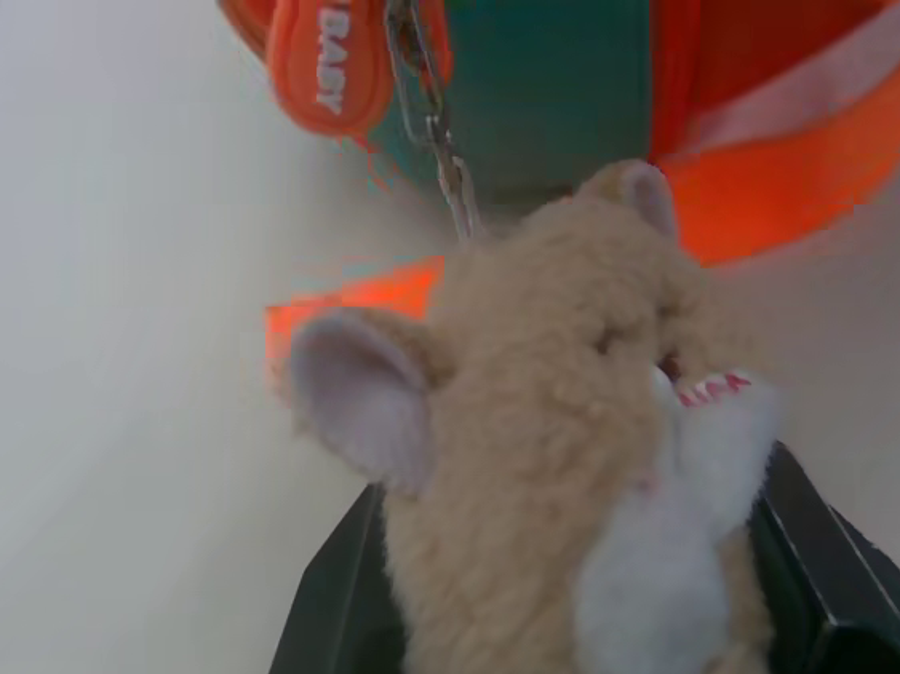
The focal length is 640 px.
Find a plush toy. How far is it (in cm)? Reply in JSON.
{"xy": [592, 526], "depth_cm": 5.9}
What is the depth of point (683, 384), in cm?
7.1
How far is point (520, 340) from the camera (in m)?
0.066
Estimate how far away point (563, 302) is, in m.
0.068
